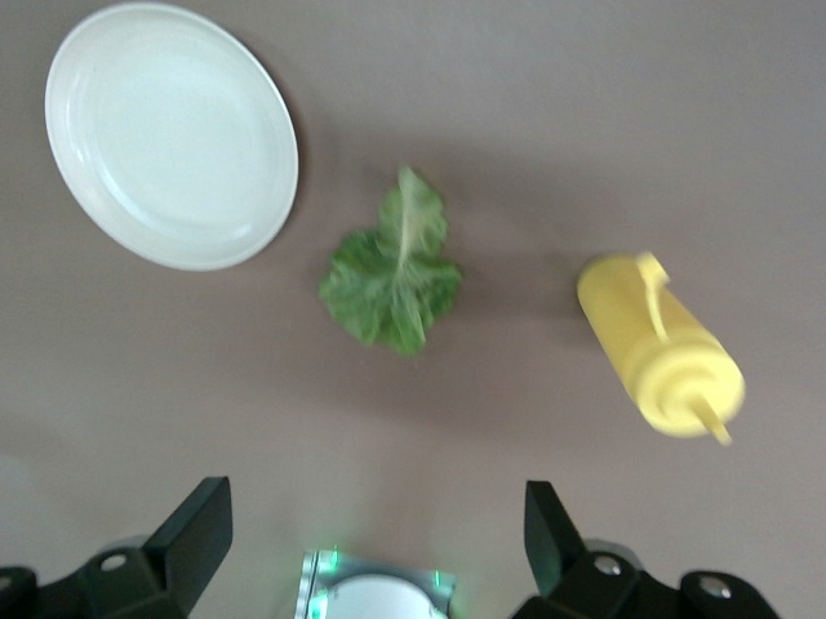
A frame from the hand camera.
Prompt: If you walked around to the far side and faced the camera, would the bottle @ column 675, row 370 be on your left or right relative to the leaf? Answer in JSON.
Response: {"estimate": "left"}

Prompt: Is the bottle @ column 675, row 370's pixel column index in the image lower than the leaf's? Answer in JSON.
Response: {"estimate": "no"}

